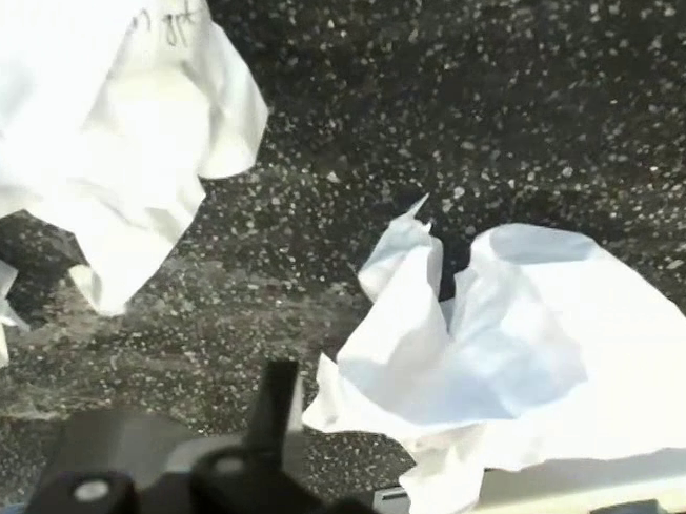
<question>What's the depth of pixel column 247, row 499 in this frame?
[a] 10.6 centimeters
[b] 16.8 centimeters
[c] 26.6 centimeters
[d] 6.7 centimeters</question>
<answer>[a]</answer>
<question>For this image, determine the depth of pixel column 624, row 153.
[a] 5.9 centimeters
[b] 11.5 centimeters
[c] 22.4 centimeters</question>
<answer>[c]</answer>
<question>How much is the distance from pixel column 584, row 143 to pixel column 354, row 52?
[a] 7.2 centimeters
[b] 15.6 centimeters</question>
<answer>[a]</answer>
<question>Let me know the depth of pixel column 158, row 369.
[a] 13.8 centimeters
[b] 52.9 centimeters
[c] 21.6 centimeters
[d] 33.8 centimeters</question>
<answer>[d]</answer>
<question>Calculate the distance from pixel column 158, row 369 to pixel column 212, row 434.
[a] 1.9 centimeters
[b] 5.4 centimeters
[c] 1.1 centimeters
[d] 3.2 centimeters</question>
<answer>[b]</answer>
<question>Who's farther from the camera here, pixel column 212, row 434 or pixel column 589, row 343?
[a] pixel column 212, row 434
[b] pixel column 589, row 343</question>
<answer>[a]</answer>
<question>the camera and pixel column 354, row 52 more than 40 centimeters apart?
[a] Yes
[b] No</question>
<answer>[b]</answer>
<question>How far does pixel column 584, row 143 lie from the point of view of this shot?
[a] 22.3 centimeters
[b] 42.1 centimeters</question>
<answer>[a]</answer>
